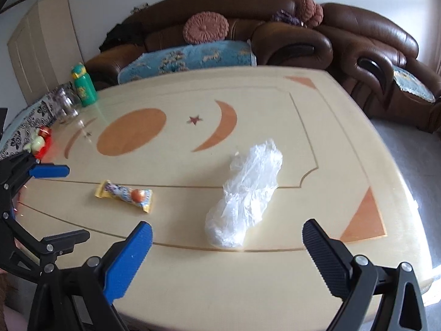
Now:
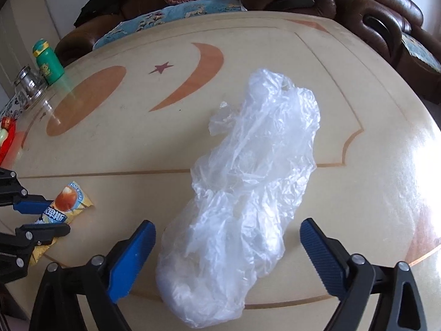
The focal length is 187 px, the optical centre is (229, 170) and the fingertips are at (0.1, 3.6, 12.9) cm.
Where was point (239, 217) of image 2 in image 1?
[243, 202]
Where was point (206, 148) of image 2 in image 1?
[230, 176]
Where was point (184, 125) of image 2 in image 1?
[215, 163]
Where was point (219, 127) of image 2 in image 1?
[235, 167]
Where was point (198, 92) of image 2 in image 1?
[222, 143]
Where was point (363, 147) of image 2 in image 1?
[315, 177]
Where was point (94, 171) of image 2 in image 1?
[158, 184]
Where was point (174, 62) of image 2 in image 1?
[203, 116]
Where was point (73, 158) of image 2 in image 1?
[137, 174]
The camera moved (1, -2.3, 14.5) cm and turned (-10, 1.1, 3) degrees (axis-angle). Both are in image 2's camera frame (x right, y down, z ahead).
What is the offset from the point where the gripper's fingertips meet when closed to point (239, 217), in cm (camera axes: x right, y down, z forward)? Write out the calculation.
Match in image 1: (243, 202)
Lens distortion: small
With the camera's turn undone = (243, 202) rotated by (10, -1.1, -3) degrees = (240, 168)
Disparity in y = 168 − 217 = -49 px
Pixels from centre = 168 − 170 = -2 px
Depth = (focal length × move down − pixels from centre × move ahead) ÷ disparity = (187 × (-2.3) − (-2) × 14.5) ÷ (-49) = (-430.1 − (-29)) ÷ (-49) = -401.1 ÷ (-49) = 8.2 cm
Right of the camera = (x − centre x) × depth ÷ focal length = (239 − 229) × 8.2 ÷ 187 = 0.4 cm
Down from the camera = (y − centre y) × depth ÷ focal length = (217 − 170) × 8.2 ÷ 187 = 2.1 cm
Offset = (right, down, depth) − fingertips = (0.4, 2.1, 8.2) − (0.1, 3.6, 12.9) = (0.3, -1.5, -4.7) cm
Between the fingers? no
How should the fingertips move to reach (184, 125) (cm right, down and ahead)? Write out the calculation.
Match in image 1: (215, 163)
Lens distortion: small
With the camera's turn undone = (215, 163) rotated by (10, -1.1, -3) degrees = (210, 131)
Disparity in x = 210 − 184 = 26 px
Pixels from centre = 210 − 229 = -19 px
Depth = (focal length × move right − pixels from centre × move ahead) ÷ disparity = (187 × 1 − (-19) × 14.5) ÷ 26 = (187 − (-275.5)) ÷ 26 = 462.5 ÷ 26 = 17.8 cm
Right of the camera ≈ -4.4 cm
Down from the camera ≈ -4.5 cm
Offset = (right, down, depth) − fingertips = (-4.4, -4.5, 17.8) − (0.1, 3.6, 12.9) = (-4.5, -8.1, 4.9) cm
Between the fingers? no
